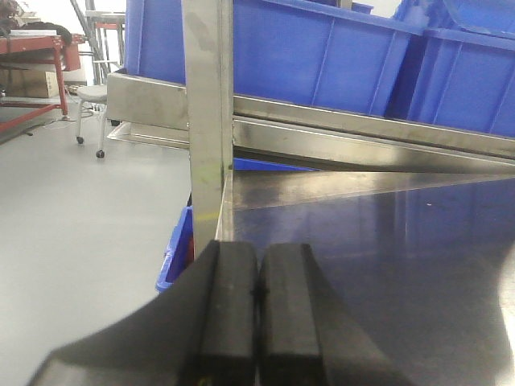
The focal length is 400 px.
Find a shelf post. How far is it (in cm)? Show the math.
Pixel: (208, 121)
Edge pixels: (189, 129), (232, 128)
Span in pixels = √((232 - 189)² + (129 - 128)²) = 43 px
Physical span ≈ 6.4 cm
Depth = focal length · physical span / span in pixels = 400 · 6.4 / 43 = 59.5 cm
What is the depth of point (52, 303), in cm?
133.5
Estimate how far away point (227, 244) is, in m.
0.115
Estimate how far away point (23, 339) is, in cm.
119.6
